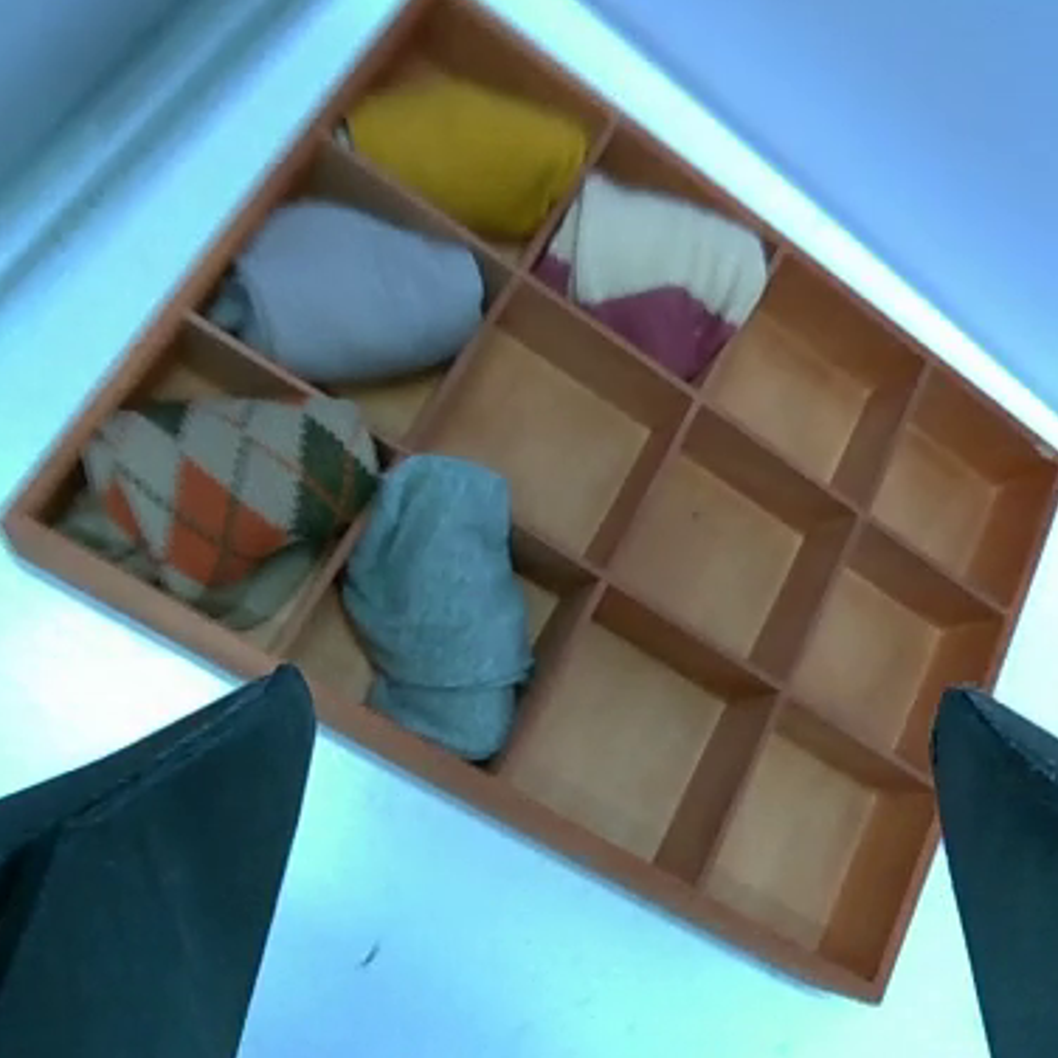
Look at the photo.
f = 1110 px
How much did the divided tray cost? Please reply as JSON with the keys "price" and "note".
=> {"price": null, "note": "The price can't be told from the photo."}
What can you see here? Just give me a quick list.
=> Divided tray, rolled fabric items, white surface, dark gripper fingers
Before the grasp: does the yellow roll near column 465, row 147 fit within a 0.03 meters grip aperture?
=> nope
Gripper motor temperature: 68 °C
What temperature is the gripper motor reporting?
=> The gripper motor is reporting 68 °C.
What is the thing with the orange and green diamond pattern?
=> A rolled argyle sock
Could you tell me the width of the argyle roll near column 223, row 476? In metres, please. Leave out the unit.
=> 0.076
